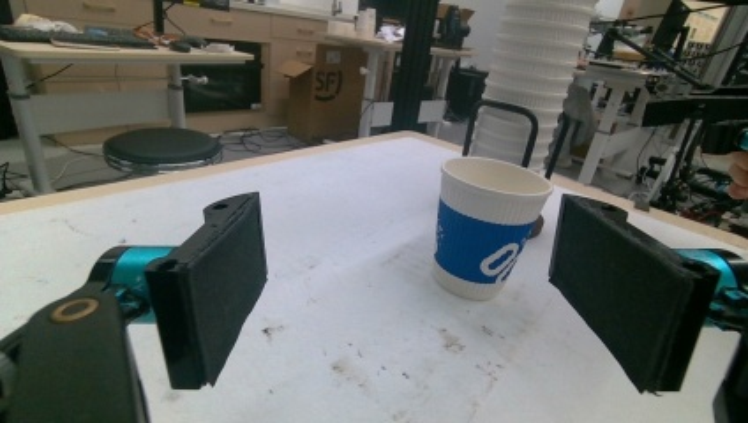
the cup at [494, 191] end-to-end length:
11 centimeters
the cup at [494, 191] distance from viewpoint:
24 centimeters
breadth of the cup at [494, 191]:
6 centimeters
